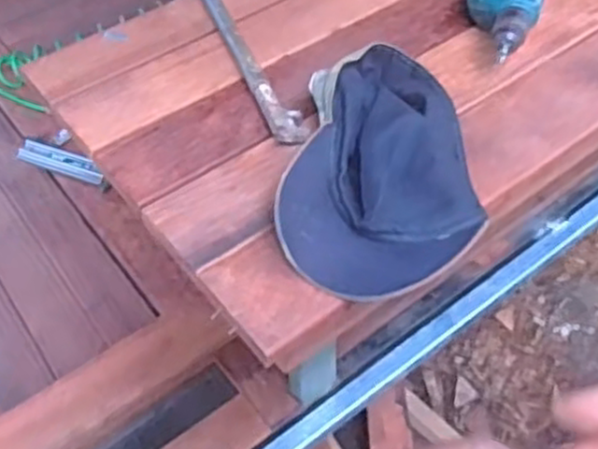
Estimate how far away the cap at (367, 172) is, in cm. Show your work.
Endpoints: (380, 43), (380, 300)
Actual span: about 22.2 cm
Apparent span = 300 - 43 = 257 px
Focal length: about 730 px
Depth = focal length * actual span / apparent span = 730 * 22.2 / 257 = 63.1 cm
